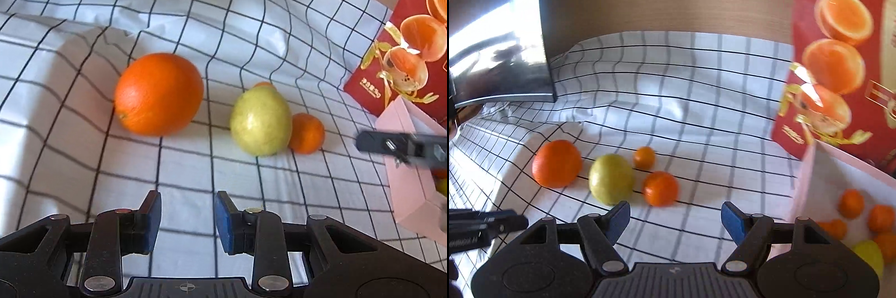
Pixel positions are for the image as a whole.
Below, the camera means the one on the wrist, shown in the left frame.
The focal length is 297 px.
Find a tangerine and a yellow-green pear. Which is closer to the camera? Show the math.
Tangerine: pixel (306, 134), depth ≈ 28.6 cm
Yellow-green pear: pixel (260, 121), depth ≈ 25.2 cm
Comparison: 25.2 < 28.6
Closer to the camera: yellow-green pear
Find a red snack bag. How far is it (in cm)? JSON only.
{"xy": [430, 32], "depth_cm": 31.8}
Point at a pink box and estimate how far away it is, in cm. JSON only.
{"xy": [418, 182], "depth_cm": 26.4}
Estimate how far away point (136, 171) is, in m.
0.234
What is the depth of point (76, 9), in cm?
33.2
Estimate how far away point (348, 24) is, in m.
0.422
